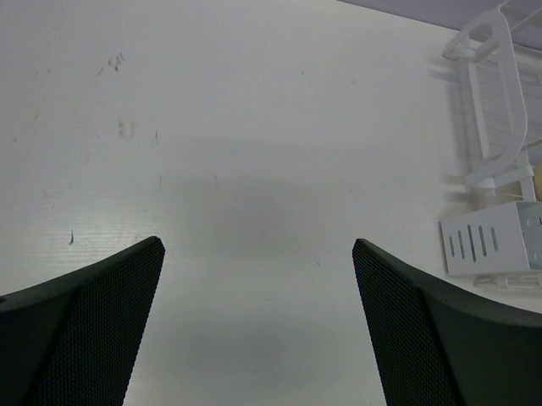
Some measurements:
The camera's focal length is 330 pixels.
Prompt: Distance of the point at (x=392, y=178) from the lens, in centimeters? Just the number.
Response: 47.8

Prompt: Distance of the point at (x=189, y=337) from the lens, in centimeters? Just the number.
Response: 35.3

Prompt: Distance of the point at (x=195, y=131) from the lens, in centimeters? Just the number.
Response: 40.4

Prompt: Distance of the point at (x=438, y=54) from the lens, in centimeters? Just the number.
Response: 56.4

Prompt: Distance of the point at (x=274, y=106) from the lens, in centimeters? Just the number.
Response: 44.5

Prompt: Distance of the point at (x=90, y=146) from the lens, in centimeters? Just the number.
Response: 36.4

